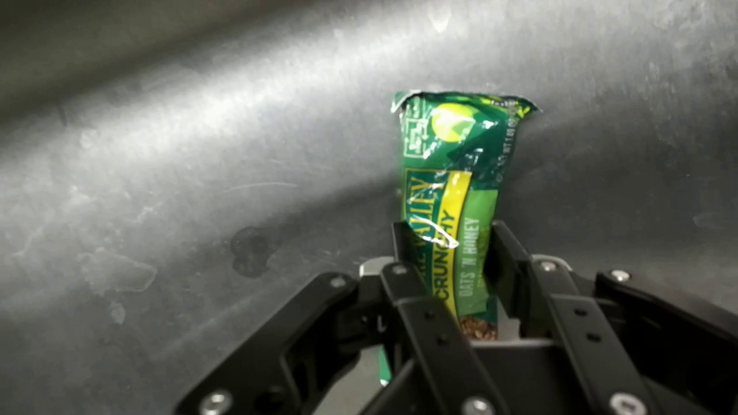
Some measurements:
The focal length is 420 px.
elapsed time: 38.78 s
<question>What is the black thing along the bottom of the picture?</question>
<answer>It is a robotic gripper with two jointed fingers.</answer>
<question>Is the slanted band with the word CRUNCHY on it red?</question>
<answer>No, it's yellow.</answer>
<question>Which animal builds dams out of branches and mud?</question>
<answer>Beavers build dams out of branches and mud.</answer>
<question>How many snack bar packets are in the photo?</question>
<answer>Just one.</answer>
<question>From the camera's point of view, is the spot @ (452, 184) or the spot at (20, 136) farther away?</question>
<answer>spot at (20, 136)</answer>
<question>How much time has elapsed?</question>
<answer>38.78 seconds.</answer>
